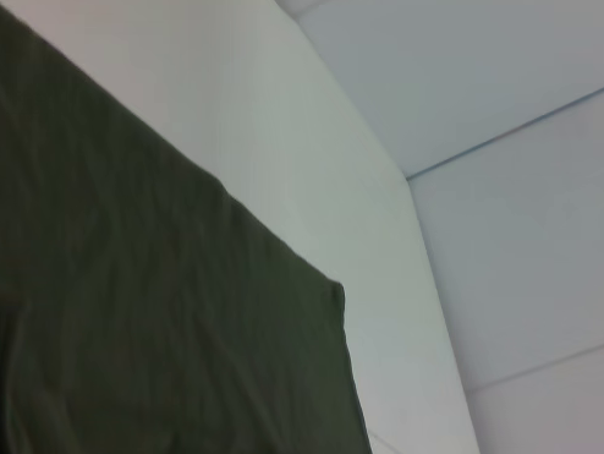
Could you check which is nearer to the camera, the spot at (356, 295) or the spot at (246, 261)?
the spot at (246, 261)
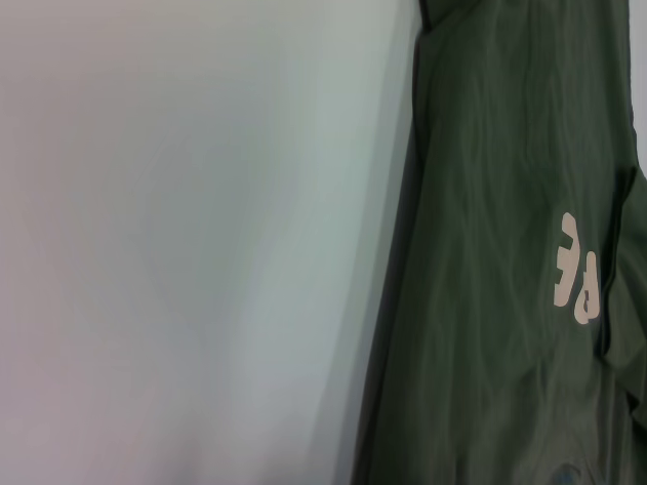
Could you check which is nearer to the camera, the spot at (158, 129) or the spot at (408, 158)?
the spot at (158, 129)
